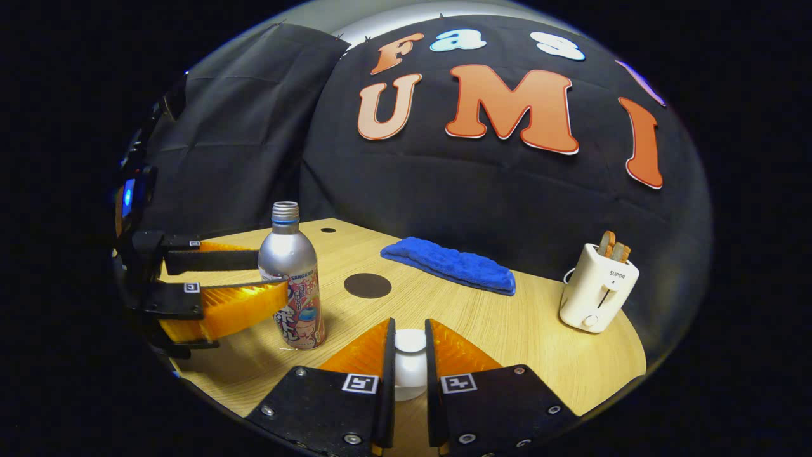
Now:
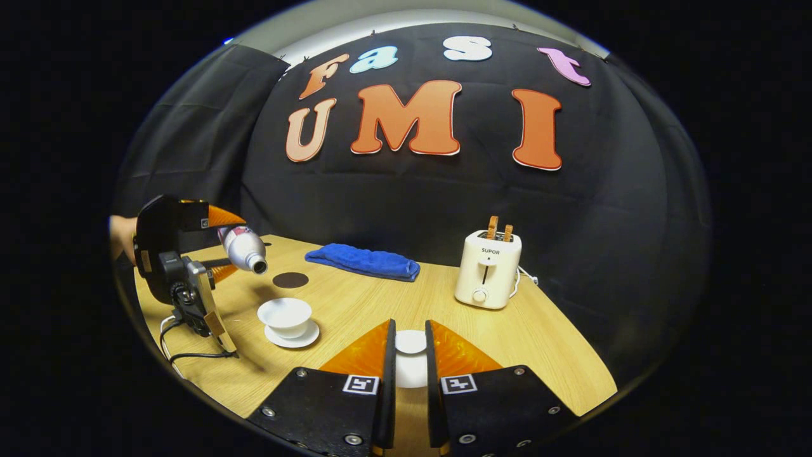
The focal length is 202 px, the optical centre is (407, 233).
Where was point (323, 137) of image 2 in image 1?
[408, 114]
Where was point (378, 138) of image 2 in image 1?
[481, 122]
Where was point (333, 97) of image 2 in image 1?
[417, 73]
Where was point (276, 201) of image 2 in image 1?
[343, 183]
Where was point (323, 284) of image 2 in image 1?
[411, 293]
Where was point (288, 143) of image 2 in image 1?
[361, 119]
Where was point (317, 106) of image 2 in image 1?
[397, 81]
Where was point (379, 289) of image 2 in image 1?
[480, 305]
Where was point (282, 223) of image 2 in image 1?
[349, 207]
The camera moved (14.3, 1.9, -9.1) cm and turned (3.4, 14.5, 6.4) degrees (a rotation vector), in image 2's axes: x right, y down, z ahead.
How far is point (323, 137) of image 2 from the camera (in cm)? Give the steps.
In image 1: (408, 114)
Lens distortion: too large to triangulate
Depth by eye ≈ 68.3 cm
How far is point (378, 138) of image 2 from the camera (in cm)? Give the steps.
In image 1: (481, 122)
Lens distortion: too large to triangulate
Depth by eye ≈ 61.0 cm
